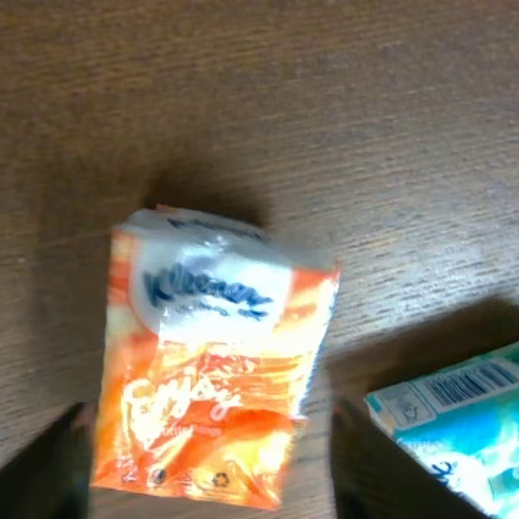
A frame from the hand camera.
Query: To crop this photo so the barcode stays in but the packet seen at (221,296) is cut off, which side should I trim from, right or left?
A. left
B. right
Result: A. left
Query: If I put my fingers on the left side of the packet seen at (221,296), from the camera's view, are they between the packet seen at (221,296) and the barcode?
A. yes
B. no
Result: B. no
